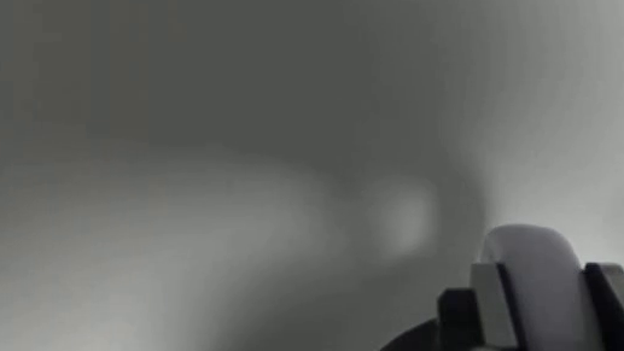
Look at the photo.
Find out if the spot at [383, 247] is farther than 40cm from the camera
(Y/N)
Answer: N
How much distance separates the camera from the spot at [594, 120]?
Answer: 20.7cm
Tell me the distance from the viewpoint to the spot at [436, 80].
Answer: 21.0cm
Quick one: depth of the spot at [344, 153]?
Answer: 22.1cm
